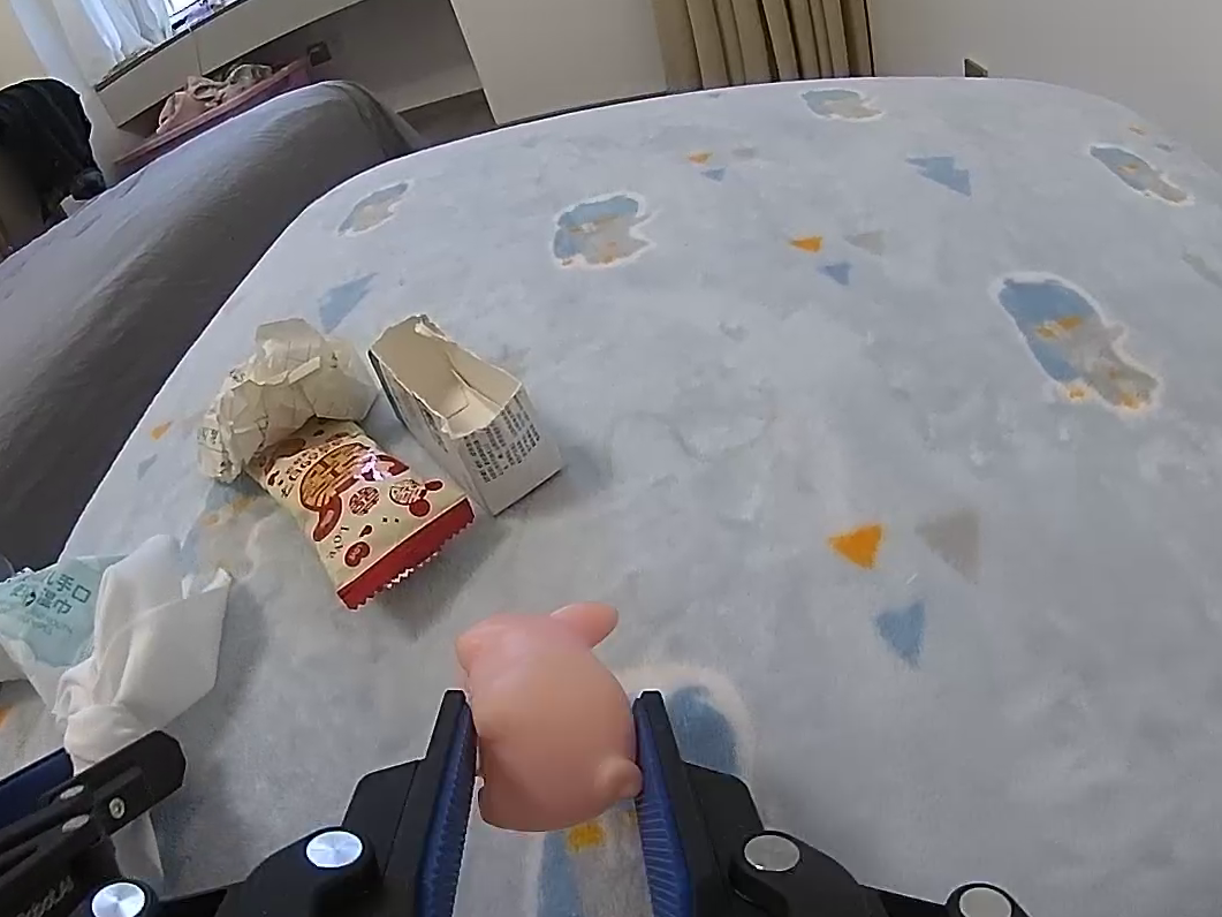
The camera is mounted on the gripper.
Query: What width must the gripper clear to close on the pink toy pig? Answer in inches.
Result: 0.9 in
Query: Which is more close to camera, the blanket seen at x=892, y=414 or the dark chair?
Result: the blanket
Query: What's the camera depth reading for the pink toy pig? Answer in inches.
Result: 4.1 in
